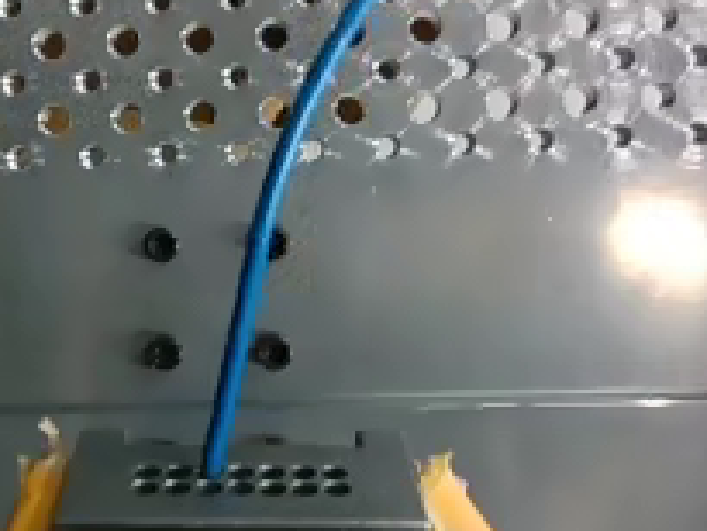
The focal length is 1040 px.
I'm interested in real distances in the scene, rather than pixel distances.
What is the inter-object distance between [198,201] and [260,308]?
3.4 cm

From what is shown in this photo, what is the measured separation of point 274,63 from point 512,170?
2.74 inches

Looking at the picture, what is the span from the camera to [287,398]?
28.8cm

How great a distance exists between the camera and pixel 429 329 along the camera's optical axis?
0.951 ft

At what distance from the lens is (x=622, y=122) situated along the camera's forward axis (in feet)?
0.950

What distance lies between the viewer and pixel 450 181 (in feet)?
0.943

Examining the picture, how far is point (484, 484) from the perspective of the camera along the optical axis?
0.294 m

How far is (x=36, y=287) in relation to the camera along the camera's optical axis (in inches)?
11.08

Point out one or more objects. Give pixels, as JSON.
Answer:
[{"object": "connector", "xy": [232, 494]}, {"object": "blue cable", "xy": [267, 201]}]

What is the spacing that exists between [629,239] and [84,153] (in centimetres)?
14.9

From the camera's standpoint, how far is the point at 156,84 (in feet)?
0.918

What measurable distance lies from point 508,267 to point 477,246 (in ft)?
0.033

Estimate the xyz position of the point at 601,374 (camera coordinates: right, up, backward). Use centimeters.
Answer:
(6.7, -3.0, -29.4)

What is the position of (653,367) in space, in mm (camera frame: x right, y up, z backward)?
(81, -28, -295)

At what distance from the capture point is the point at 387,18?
283 millimetres
